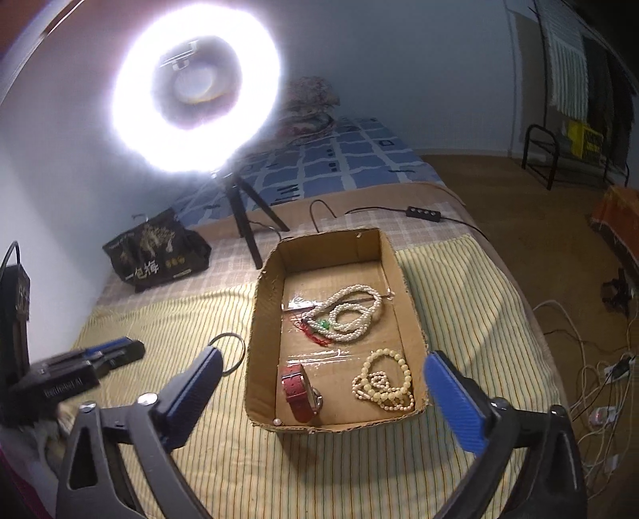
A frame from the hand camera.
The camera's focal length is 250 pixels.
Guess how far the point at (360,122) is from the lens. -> around 47.0 inches
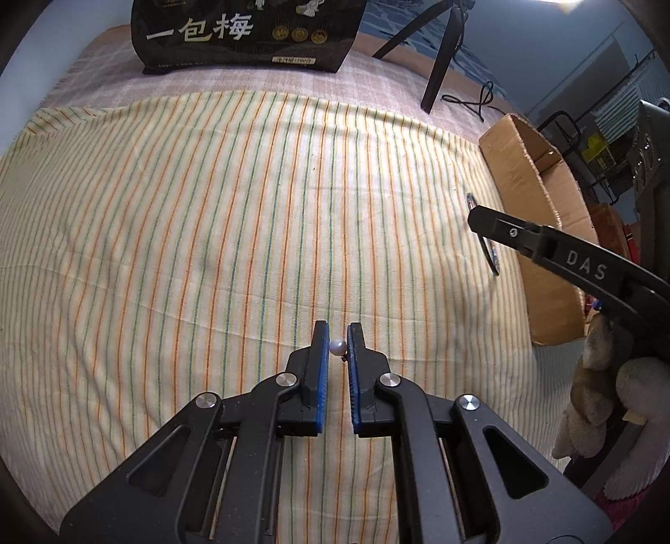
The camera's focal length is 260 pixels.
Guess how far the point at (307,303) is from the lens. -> around 5.6 inches
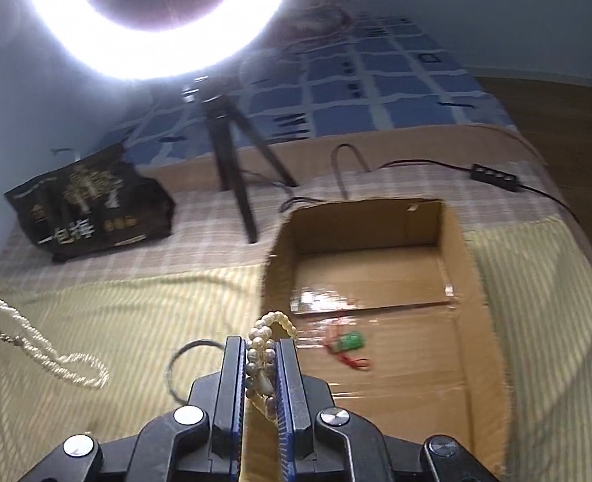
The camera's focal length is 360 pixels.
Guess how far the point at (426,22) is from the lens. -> around 51.4 inches
